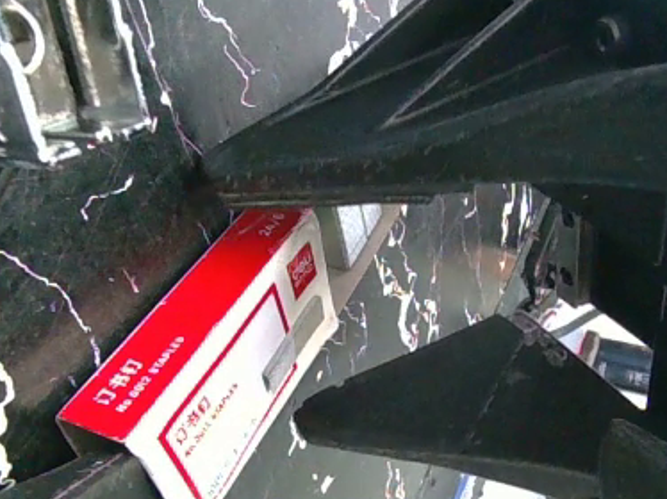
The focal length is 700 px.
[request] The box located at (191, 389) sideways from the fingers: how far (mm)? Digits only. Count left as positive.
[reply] 36
